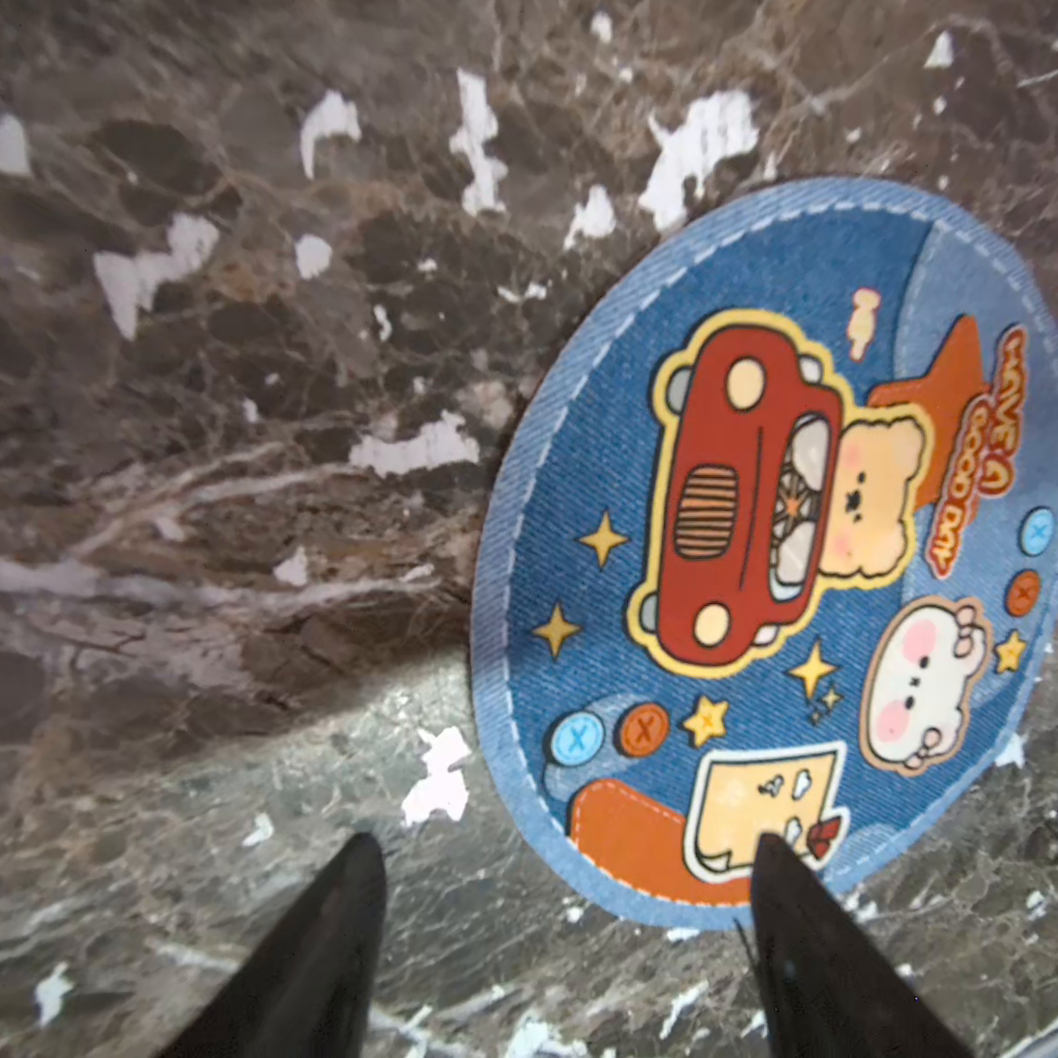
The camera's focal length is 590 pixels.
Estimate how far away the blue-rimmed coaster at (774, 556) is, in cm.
13.7
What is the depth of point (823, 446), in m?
0.14
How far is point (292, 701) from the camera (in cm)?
11.6
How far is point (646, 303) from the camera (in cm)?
11.9
